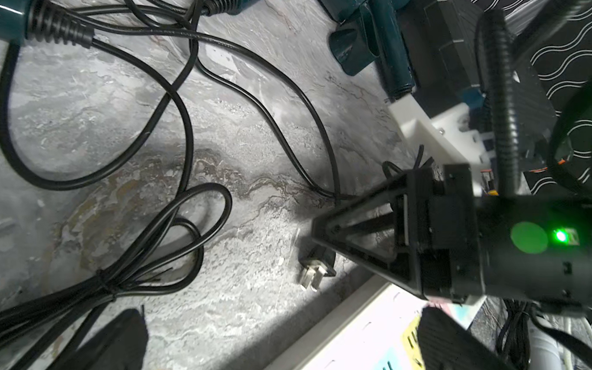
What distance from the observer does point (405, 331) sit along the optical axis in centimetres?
23.4

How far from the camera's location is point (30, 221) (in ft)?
0.465

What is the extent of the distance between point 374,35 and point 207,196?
0.855 feet

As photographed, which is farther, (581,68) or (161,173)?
(581,68)

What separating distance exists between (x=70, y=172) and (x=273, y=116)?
154 millimetres

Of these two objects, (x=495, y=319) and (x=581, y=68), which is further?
(x=581, y=68)

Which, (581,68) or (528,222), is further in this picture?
(581,68)

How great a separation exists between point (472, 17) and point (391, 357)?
1.555 feet

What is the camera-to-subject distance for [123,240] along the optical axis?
0.164 m

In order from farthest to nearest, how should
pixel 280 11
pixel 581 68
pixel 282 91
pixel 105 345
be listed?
pixel 581 68, pixel 280 11, pixel 282 91, pixel 105 345

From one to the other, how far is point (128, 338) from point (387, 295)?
192 mm

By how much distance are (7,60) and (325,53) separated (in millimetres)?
276

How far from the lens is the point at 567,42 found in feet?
1.963

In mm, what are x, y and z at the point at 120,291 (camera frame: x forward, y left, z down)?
(144, 88, 49)

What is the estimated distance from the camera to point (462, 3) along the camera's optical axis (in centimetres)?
43.8

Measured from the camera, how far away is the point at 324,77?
12.45 inches

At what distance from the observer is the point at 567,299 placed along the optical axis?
15.7 centimetres

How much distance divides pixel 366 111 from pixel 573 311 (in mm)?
240

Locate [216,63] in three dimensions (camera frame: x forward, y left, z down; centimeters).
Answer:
(23.4, 6.7, -9.6)

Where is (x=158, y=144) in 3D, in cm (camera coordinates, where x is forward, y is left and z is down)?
(18.9, 9.3, -2.6)

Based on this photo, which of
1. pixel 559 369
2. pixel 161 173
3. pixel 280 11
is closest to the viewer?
pixel 161 173

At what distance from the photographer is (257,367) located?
0.191m

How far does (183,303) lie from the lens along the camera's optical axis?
0.174 meters
